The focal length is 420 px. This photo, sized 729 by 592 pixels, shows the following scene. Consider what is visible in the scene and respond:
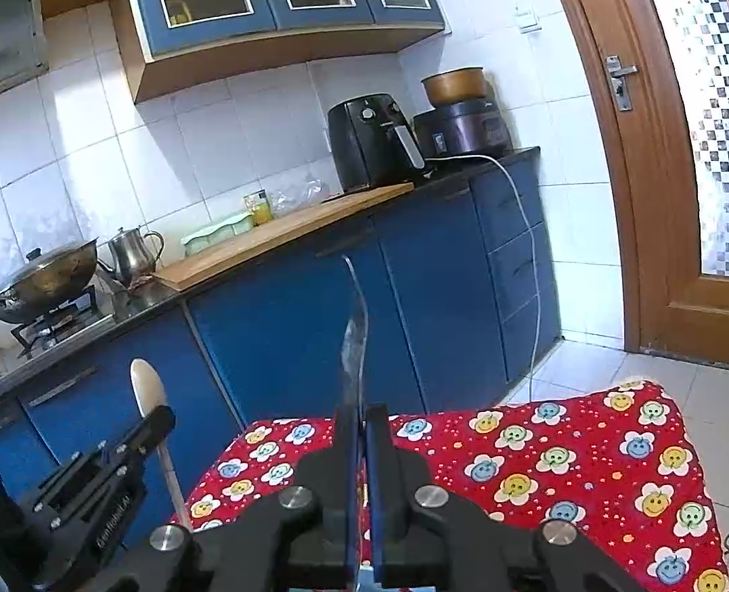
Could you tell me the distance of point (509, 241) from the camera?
4.241ft

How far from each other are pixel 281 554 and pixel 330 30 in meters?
1.315

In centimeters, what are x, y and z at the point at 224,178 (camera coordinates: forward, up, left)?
(122.9, 37.6, 44.2)

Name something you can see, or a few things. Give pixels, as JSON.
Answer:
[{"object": "steel ladle", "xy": [354, 342]}]

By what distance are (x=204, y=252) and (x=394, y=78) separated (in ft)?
3.647

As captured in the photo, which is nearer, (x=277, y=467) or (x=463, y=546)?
(x=463, y=546)

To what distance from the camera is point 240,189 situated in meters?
1.264

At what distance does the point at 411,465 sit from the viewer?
3.55 inches

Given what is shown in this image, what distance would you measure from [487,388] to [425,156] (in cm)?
80.6

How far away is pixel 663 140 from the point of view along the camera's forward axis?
95.5 cm

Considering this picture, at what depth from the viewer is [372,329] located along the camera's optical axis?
99.3 centimetres

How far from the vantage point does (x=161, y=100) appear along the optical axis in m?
1.075

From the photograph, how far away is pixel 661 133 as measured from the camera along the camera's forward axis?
949 mm

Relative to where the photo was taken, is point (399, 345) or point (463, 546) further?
point (399, 345)

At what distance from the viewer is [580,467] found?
33.5 cm

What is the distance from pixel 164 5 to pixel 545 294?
1.561m

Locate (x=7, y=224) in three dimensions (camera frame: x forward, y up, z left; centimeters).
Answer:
(84.3, 21.7, 101.1)

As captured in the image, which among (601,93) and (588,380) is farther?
(588,380)
